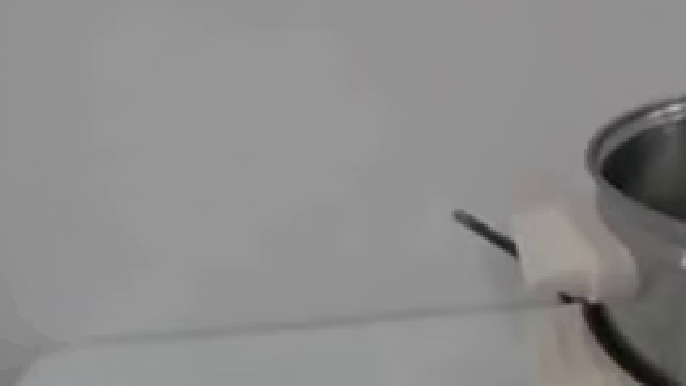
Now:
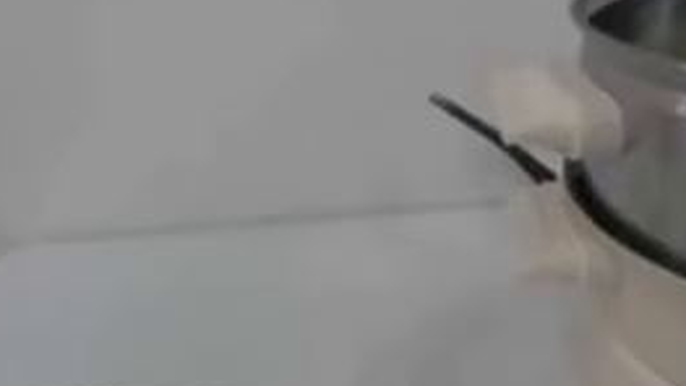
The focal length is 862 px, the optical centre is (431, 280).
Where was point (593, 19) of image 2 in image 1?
[606, 164]
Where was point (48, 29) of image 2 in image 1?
[93, 148]
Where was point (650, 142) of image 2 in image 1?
[661, 291]
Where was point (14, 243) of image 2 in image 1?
[53, 346]
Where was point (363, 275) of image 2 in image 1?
[390, 379]
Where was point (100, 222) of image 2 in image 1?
[136, 326]
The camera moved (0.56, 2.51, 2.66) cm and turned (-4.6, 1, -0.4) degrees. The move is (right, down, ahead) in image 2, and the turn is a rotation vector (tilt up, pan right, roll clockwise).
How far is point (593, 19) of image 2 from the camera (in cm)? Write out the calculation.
Same point in image 1: (606, 164)
Lens distortion: small
With the camera's turn undone = (606, 164) rotated by (4.6, -1, 0.4) degrees = (594, 94)
Shift in y = 94 − 19 = 75 px
Pixels from centre = 94 − 280 = -186 px
Depth = (focal length × move down − pixels from centre × move ahead) / shift = (862 × 2.51 − (-186) × 2.66) / 75 = (2163.62 − (-494.76)) / 75 = 2658.38 / 75 = 35.4 cm
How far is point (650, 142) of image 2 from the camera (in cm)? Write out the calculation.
Same point in image 1: (661, 291)
Lens distortion: small
With the camera's turn undone = (661, 291) rotated by (4.6, -1, 0.4) degrees = (646, 223)
Shift in y = 223 − 142 = 81 px
Pixels from centre = 223 − 280 = -57 px
Depth = (focal length × move down − pixels from centre × move ahead) / shift = (862 × 2.51 − (-57) × 2.66) / 81 = (2163.62 − (-151.62)) / 81 = 2315.24 / 81 = 28.6 cm
